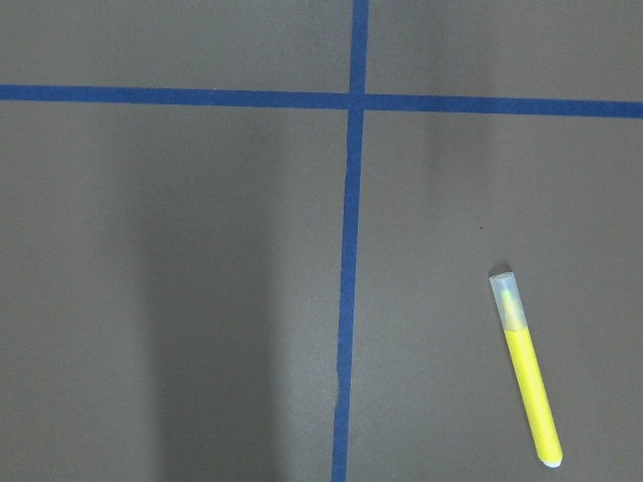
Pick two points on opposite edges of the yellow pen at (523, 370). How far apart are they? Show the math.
True size ≈ 1.6 cm
Edge pixels: (515, 373), (538, 367)
Apparent size = √((538 - 515)² + (373 - 367)²) = 24 px
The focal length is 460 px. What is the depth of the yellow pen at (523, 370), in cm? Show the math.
Distance = focal length × true size / apparent size = 460 × 1.6 / 24 = 30.7 cm
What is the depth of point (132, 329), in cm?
32.3
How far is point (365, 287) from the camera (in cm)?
31.6
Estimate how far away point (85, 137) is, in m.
0.310
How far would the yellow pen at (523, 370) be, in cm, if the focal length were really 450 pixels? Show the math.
Distance = focal length × true size / apparent size = 450 × 1.6 / 24 = 30.0 cm
